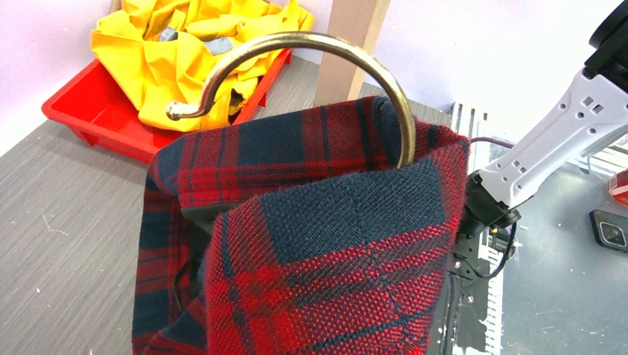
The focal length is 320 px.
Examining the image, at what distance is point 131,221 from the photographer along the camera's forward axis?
0.442 m

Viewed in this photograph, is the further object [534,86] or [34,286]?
[534,86]

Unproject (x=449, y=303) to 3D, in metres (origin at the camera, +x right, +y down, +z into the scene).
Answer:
(0.199, 0.181, 0.464)

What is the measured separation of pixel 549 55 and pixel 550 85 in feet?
0.216

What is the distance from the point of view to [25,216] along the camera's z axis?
42.4cm

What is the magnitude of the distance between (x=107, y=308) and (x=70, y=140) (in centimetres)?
23.8

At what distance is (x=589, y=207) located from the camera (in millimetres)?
541

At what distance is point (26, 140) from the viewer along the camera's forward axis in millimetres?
437

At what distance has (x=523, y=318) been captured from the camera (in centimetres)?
48.7

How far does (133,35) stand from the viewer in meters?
0.478

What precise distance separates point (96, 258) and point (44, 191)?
4.59 inches

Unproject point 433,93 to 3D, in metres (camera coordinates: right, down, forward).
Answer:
(0.246, -0.177, 0.654)

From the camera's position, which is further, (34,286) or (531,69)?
(531,69)

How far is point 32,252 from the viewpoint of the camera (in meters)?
0.419

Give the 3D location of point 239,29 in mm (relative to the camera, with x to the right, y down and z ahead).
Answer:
(-120, -245, 518)

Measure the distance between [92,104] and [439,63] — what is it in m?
0.594

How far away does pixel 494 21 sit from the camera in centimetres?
52.0

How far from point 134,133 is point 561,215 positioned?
70.6 centimetres

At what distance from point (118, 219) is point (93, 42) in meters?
0.266

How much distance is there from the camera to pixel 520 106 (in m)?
0.634
